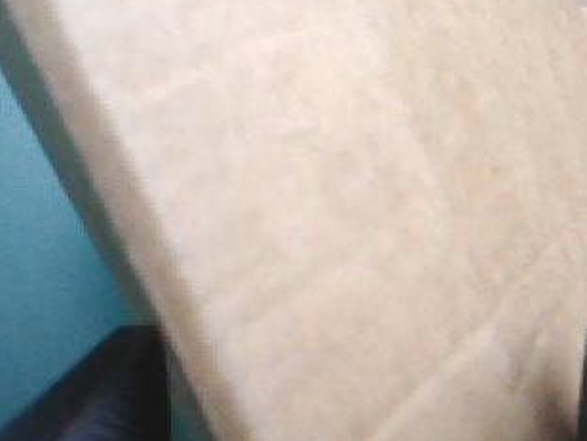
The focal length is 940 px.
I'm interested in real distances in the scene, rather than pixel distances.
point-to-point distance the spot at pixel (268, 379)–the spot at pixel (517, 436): 2 in
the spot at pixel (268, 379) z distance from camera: 4 in
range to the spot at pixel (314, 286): 4 in
